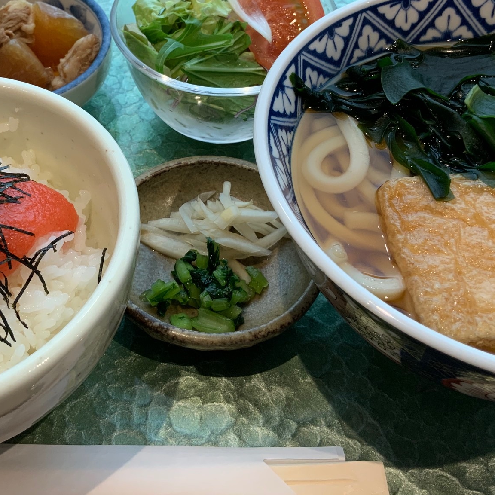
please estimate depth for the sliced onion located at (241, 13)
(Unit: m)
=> 0.376
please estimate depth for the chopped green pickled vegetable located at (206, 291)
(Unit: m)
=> 0.303
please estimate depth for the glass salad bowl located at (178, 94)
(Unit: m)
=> 0.340
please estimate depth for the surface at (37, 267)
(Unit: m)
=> 0.262
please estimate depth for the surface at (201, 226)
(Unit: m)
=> 0.329
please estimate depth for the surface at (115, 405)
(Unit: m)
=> 0.284
